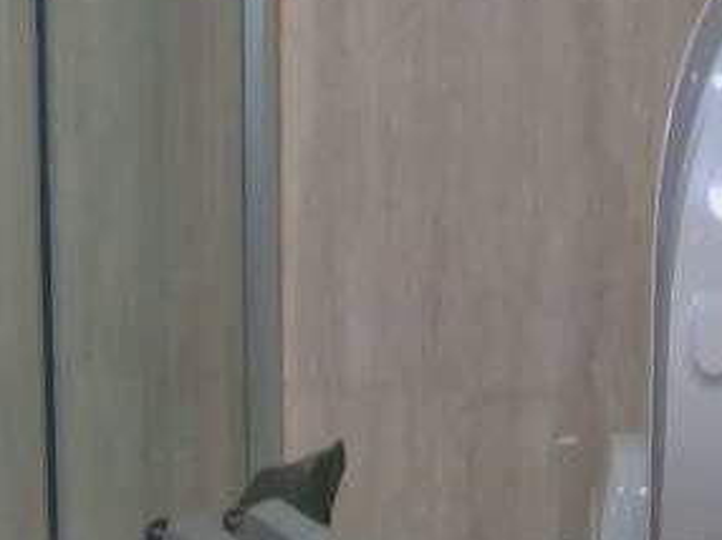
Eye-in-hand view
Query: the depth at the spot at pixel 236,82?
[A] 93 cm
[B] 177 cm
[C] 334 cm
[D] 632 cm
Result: [A] 93 cm
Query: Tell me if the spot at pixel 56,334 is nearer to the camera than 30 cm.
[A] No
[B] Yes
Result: [A] No
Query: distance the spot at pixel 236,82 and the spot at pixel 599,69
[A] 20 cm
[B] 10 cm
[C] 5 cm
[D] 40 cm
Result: [D] 40 cm
